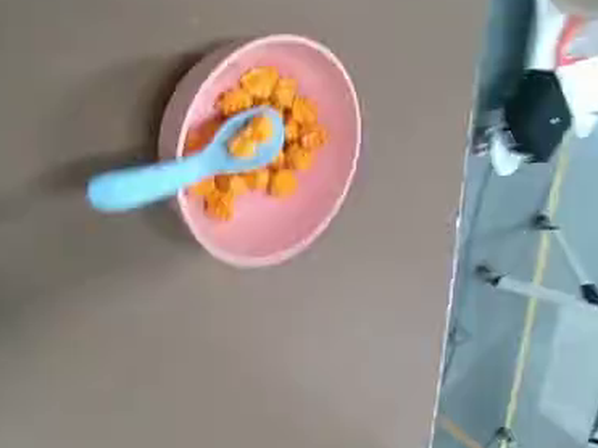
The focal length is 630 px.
Looking through the camera, pixel (456, 221) is about 666 millimetres away.
From the viewpoint of this photo, pixel (95, 150) is 357 millimetres away.
Looking at pixel (468, 429) and pixel (45, 89), the one further back is pixel (468, 429).
The depth of pixel (8, 298) is 350 millimetres.
The camera depth at pixel (268, 4) is 404 millimetres.
